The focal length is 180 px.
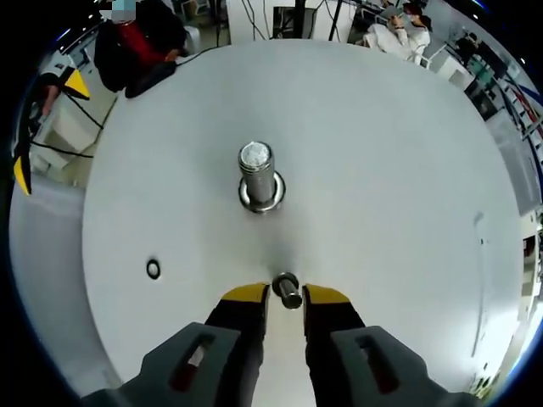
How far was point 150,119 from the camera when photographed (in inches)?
7.05

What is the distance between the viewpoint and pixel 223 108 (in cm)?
18.0

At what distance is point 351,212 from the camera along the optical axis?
14.9cm

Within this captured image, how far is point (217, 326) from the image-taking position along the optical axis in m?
0.062

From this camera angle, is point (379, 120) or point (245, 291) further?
point (379, 120)

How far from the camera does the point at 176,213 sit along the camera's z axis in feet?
0.475

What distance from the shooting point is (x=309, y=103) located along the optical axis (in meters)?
0.185

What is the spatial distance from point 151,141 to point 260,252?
0.183 metres

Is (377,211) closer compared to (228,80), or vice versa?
(377,211)

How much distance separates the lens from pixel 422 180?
164mm

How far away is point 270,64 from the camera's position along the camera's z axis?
0.211 m

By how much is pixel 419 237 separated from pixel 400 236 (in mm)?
29

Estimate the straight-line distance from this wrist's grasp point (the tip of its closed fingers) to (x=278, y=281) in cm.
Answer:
0.8

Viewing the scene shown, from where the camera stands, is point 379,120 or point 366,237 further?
point 379,120

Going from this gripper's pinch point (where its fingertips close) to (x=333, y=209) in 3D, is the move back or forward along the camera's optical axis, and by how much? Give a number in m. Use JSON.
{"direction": "forward", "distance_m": 0.024}

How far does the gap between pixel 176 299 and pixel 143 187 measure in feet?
0.386

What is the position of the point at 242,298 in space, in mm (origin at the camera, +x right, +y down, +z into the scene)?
(-18, 46, 81)

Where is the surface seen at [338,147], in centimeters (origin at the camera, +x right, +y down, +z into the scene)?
(6.1, -6.1, 16.8)

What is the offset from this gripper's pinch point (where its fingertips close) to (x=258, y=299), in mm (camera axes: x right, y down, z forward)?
(-14, -15, -43)

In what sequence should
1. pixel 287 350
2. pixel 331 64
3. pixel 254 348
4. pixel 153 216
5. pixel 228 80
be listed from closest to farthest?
pixel 254 348
pixel 287 350
pixel 153 216
pixel 228 80
pixel 331 64

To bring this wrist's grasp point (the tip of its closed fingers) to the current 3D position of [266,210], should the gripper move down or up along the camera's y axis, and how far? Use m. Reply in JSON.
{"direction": "up", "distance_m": 0.059}

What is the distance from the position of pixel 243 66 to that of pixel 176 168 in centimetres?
18.9

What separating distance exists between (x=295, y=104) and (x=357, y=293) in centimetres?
20.4

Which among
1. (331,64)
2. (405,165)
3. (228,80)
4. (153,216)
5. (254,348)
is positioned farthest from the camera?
(331,64)

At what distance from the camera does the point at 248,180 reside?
0.099 metres

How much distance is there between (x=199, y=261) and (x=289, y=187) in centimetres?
9.9

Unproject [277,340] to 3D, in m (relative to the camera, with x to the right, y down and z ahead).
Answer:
(-0.001, 0.108, 0.118)
